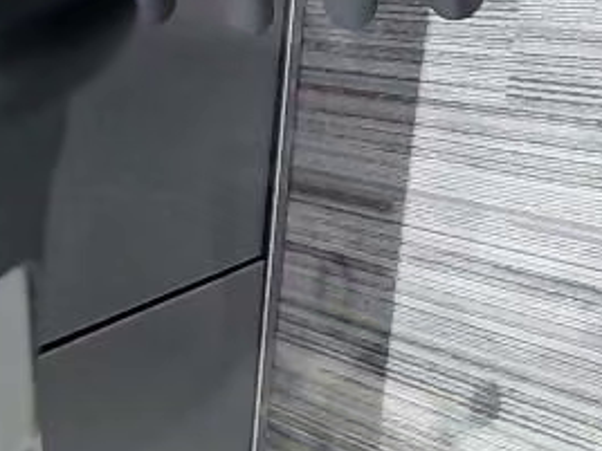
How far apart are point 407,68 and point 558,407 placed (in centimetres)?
35.4

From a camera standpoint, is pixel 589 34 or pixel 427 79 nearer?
pixel 589 34

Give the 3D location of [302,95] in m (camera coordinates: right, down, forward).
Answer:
(0.003, -0.146, 0.771)

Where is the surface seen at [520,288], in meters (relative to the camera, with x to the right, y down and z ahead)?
(0.209, 0.058, 0.679)

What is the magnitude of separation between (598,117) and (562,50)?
0.067 meters

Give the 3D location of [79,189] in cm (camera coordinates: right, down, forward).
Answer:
(-11.4, -1.9, 36.2)

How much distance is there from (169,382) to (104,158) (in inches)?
6.63

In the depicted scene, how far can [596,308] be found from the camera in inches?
25.37

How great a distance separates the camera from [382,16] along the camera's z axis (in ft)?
2.298

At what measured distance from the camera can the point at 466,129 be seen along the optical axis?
67.5 centimetres

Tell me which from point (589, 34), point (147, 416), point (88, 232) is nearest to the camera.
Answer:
point (88, 232)

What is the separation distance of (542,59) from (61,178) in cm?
45.2

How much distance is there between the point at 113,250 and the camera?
1.294 ft

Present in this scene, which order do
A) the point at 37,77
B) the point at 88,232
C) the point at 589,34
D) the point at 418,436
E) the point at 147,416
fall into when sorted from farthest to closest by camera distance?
the point at 418,436, the point at 589,34, the point at 147,416, the point at 88,232, the point at 37,77

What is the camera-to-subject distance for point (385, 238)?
748 millimetres

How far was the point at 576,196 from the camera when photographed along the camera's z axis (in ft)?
2.077

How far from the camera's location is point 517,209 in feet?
2.178

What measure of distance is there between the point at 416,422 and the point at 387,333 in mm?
98

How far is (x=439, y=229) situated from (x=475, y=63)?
0.552 ft

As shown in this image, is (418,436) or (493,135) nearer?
(493,135)

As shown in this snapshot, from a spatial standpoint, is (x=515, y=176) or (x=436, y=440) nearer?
(x=515, y=176)

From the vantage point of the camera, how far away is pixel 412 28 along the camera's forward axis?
68.5 cm

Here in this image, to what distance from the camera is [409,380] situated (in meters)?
0.764
